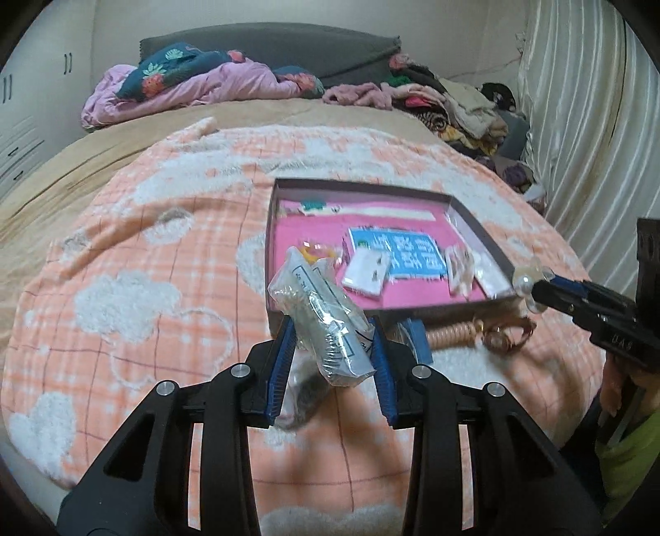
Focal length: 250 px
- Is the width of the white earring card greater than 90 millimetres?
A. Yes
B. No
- B
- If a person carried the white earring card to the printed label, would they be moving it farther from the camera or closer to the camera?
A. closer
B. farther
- A
